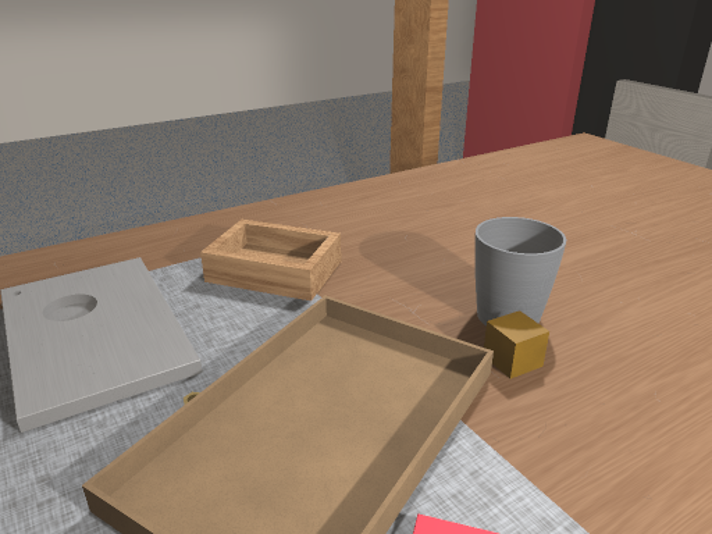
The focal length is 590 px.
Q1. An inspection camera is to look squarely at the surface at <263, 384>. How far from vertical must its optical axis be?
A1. Around 0 degrees

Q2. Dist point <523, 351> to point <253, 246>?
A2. Around 11.1 in

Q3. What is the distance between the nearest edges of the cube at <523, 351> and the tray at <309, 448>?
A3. Around 0.4 in

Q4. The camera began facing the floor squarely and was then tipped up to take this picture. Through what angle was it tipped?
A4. Around 61 degrees

